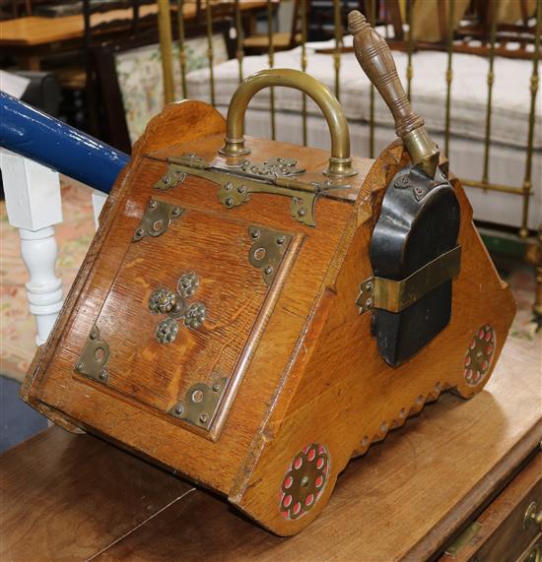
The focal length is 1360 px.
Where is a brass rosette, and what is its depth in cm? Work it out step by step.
Position in the image: (304, 480)
Endpoints: (288, 518), (320, 445)
Span in pixels = √((320 - 288)² + (518 - 445)²) = 80 px
True span ≈ 8.1 cm
Depth = focal length · true span / span in pixels = 1360 · 8.1 / 80 = 137.7 cm
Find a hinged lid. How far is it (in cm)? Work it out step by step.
Position in the image: (186, 312)
Endpoints: (137, 401), (236, 219)
Span in pixels = √((236 - 137)² + (401 - 219)²) = 207 px
True span ≈ 21.3 cm
Depth = focal length · true span / span in pixels = 1360 · 21.3 / 207 = 139.9 cm
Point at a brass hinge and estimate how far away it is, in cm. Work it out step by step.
Position in the image: (250, 182)
Endpoints: (168, 168), (343, 186)
Span in pixels = √((343 - 168)² + (186 - 168)²) = 176 px
True span ≈ 18.5 cm
Depth = focal length · true span / span in pixels = 1360 · 18.5 / 176 = 143.0 cm
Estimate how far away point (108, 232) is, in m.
1.513
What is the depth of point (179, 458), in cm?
136.2
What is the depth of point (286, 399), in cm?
132.4
